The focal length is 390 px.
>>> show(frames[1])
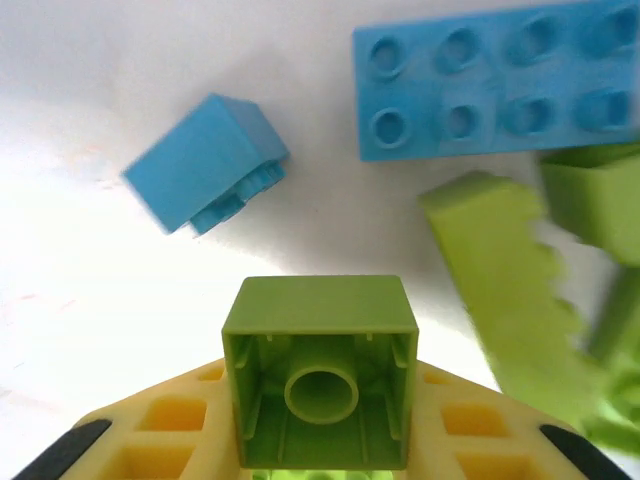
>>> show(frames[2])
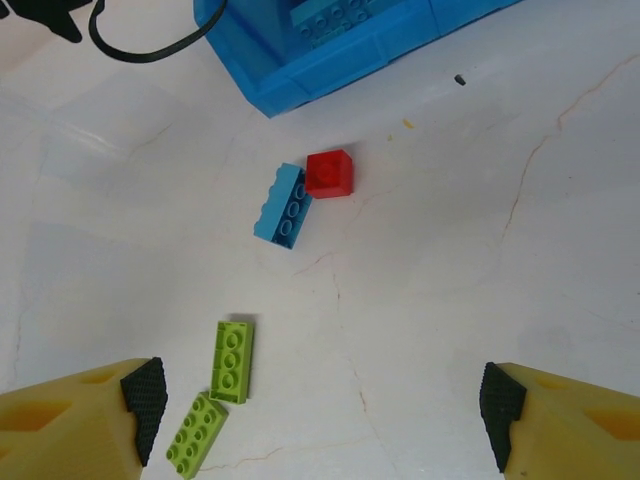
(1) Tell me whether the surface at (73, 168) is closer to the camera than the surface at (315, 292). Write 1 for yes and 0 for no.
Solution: 0
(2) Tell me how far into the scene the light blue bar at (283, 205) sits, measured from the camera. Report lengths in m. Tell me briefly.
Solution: Somewhere near 0.306 m.
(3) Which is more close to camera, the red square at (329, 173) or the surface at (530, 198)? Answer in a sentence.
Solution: The surface at (530, 198) is in front.
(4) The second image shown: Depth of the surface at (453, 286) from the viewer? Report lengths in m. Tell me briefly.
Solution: Somewhere near 0.262 m.
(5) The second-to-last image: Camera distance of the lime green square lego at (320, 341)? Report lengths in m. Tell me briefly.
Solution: 0.075 m.
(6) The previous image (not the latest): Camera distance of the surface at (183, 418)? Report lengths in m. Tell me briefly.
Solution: 0.072 m from the camera.
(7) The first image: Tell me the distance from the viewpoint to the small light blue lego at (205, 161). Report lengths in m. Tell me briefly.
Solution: 0.095 m or so.
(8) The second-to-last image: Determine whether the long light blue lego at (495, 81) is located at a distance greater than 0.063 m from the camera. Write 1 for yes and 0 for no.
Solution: 1
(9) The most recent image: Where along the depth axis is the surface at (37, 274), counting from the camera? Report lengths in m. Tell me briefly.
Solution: Roughly 0.518 m from the viewpoint.
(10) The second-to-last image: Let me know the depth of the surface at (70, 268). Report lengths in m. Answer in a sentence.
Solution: I'd estimate 0.144 m.
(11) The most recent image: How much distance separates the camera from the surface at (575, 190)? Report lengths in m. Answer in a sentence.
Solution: It's 0.240 m away.
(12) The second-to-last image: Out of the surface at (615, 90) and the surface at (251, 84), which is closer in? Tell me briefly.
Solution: The surface at (615, 90), by the look of it.
